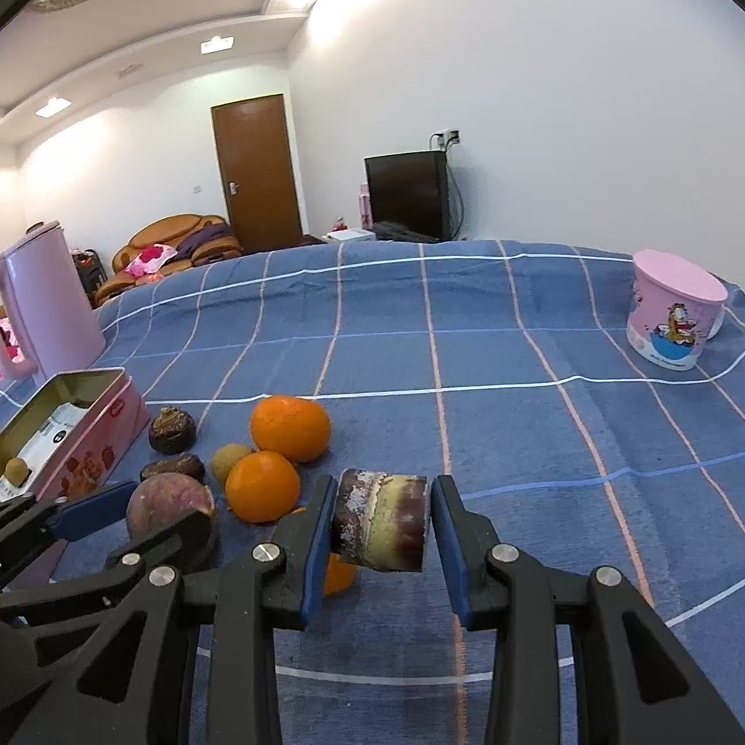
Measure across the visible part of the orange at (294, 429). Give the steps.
Physical span ~ 4.6 cm
Endpoints: (250, 418), (329, 438)
Apparent span = sqrt((329 - 250)**2 + (438 - 418)**2) = 81 px
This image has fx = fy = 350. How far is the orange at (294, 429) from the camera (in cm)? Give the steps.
Depth = focal length * physical span / apparent span = 350 * 4.6 / 81 = 19.9 cm
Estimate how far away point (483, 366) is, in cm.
26.7
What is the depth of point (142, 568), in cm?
8.1
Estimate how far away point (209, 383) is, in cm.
28.5
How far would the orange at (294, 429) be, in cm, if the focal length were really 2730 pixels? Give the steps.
Depth = focal length * physical span / apparent span = 2730 * 4.6 / 81 = 155.0 cm
